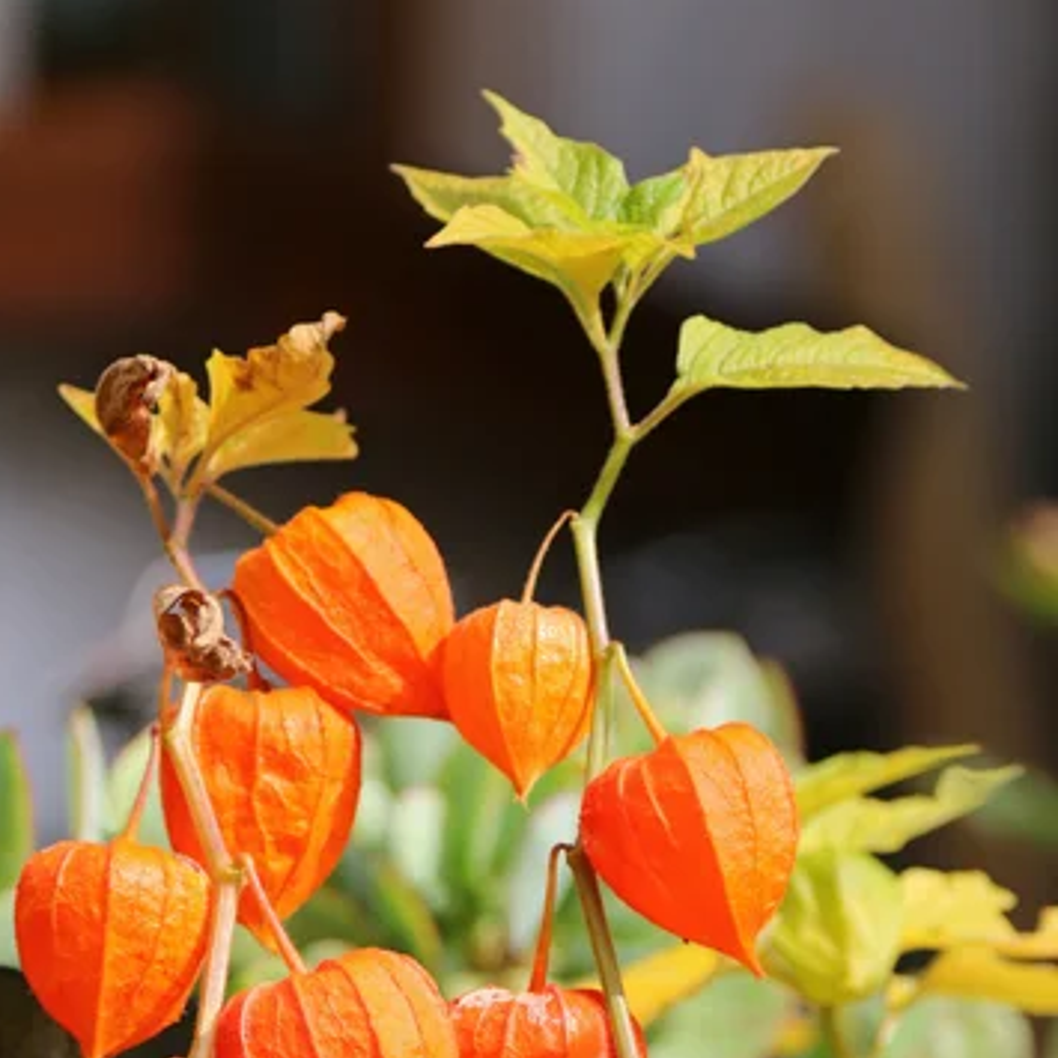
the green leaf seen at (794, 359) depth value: 0.634 m
